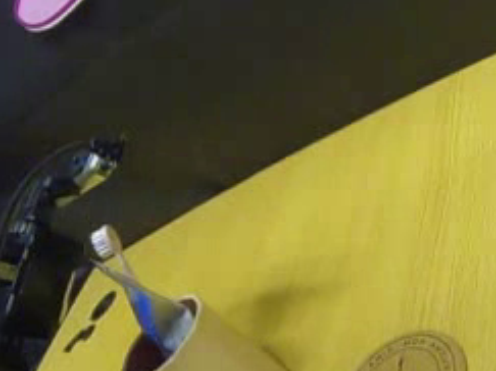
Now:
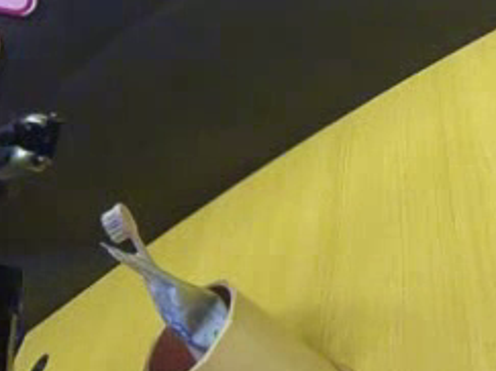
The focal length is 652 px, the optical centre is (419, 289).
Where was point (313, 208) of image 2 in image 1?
[418, 166]
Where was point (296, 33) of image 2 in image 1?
out of view
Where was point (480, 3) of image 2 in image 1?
out of view
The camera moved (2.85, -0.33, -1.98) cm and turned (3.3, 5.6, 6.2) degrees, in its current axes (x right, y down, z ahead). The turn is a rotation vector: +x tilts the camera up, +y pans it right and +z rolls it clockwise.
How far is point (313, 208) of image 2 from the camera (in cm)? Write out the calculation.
Same point in image 1: (418, 166)
Lens distortion: too large to triangulate
Depth ≈ 56.7 cm
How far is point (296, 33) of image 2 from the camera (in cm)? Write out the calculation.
Same point in image 1: out of view, so can't triangulate
Depth ≈ 57.1 cm
